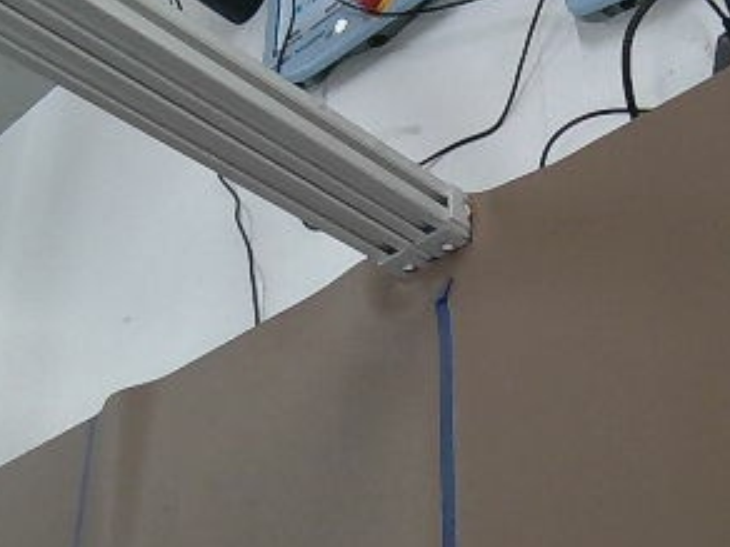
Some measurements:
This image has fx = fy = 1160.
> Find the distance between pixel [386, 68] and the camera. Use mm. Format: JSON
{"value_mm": 1050}
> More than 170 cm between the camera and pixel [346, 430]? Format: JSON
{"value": false}
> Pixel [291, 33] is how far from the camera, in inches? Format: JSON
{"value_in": 45.2}
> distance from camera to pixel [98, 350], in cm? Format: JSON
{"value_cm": 125.1}
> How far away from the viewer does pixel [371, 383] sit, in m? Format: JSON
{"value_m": 0.719}
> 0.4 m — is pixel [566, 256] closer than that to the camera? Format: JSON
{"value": false}
